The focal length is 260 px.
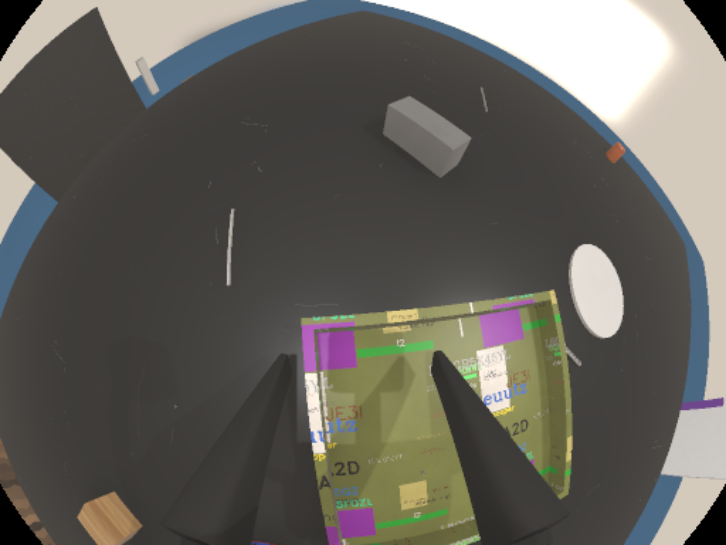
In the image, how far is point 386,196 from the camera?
0.670 feet

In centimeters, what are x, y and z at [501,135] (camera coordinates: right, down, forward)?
(16.5, -16.3, 25.2)

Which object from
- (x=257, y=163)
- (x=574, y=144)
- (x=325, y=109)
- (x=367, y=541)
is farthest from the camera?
(x=574, y=144)

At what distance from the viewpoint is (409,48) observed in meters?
0.321

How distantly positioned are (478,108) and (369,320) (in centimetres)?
30.4

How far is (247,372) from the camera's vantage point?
5.96 inches

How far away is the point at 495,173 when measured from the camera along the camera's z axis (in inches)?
8.93

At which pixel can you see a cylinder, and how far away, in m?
(616, 152), 0.267 m

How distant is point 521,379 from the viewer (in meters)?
0.159

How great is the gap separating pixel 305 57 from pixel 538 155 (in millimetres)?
348

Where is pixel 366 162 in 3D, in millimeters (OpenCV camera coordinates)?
(3, -96, 216)

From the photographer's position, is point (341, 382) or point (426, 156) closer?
point (341, 382)

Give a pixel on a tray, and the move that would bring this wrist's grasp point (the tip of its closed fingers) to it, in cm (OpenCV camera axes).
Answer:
(406,419), offset (2.8, 4.1, 0.6)

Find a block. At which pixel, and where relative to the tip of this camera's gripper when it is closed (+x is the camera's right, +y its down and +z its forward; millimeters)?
(426, 135), offset (53, -166, 52)

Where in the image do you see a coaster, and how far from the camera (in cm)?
(596, 291), 18.8 cm

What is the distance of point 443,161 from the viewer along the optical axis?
199mm

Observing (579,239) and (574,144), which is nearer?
(579,239)

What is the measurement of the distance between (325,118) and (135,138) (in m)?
0.266

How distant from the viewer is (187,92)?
9.97 inches

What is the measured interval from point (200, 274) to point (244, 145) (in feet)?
0.437

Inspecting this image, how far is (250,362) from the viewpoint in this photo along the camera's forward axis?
0.505ft
